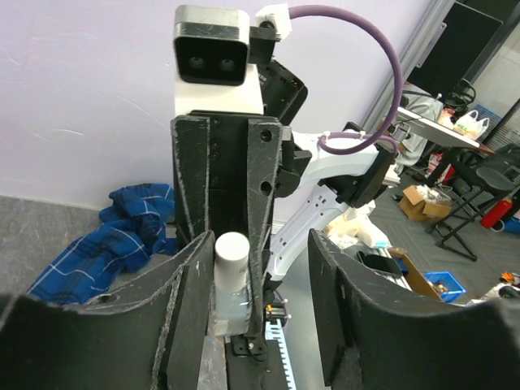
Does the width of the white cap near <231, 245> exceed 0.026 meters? No
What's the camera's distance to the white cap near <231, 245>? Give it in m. 0.143
